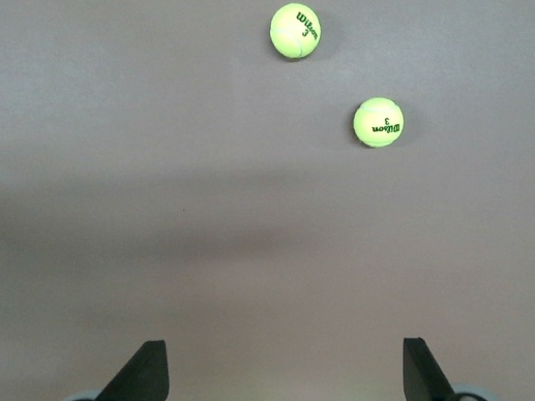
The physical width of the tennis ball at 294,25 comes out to seven centimetres.
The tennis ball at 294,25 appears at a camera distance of fifty-one centimetres.
